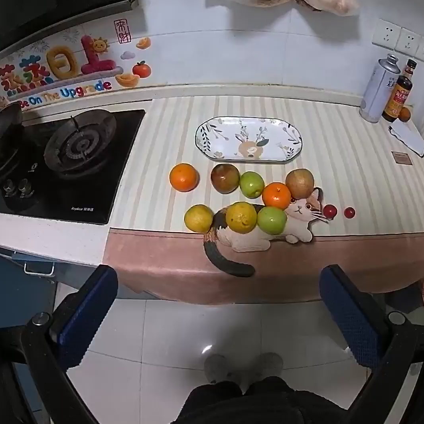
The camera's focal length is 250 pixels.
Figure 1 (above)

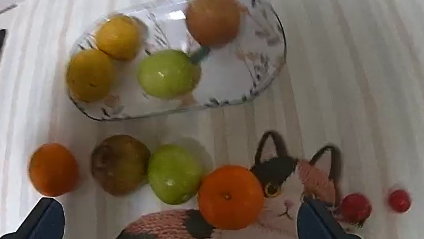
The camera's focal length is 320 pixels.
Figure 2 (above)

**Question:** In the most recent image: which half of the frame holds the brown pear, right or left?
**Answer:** Left.

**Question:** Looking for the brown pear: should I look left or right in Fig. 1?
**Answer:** Right.

